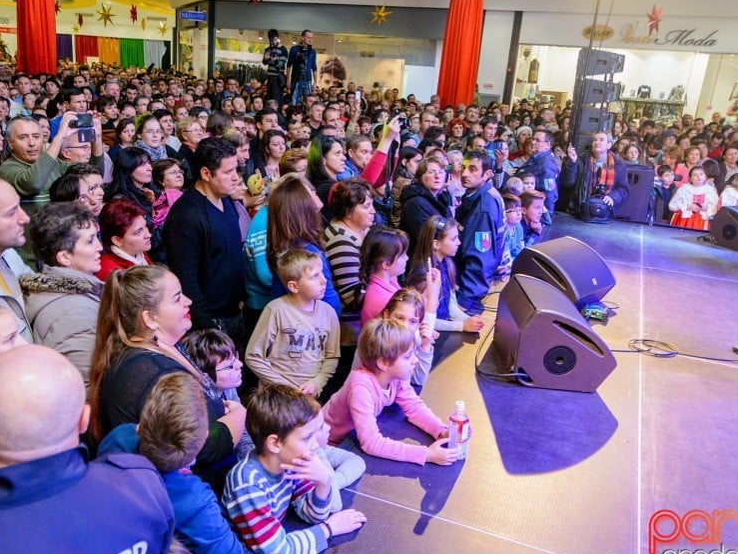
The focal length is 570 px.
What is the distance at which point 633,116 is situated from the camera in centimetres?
1245

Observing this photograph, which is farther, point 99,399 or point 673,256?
point 673,256

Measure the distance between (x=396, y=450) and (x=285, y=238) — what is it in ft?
3.71

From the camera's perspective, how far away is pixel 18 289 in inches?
83.4

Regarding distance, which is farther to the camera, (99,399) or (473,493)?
(473,493)

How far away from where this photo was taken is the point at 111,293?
166cm

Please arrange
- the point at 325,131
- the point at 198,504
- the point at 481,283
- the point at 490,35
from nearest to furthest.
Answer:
the point at 198,504
the point at 481,283
the point at 325,131
the point at 490,35

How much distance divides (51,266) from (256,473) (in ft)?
3.72

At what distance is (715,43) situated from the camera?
1207cm

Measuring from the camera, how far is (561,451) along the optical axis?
2531mm

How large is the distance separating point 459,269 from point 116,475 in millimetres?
3477

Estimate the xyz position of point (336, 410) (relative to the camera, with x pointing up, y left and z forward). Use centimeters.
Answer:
(-57, 14, 244)

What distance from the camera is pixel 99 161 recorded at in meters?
4.07

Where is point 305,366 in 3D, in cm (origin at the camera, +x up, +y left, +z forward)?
(-41, 30, 263)

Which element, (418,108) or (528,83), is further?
(528,83)

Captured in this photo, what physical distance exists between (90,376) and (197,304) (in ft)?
3.39

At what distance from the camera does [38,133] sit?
3.08 metres

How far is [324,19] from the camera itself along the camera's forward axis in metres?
15.0

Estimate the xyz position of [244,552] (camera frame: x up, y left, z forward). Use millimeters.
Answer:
(-745, 339, 1541)

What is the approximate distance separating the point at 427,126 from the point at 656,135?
13.3 ft

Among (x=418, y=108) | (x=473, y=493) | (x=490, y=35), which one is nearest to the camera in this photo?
(x=473, y=493)

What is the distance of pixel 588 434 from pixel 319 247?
153 cm

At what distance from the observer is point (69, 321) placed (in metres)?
1.88
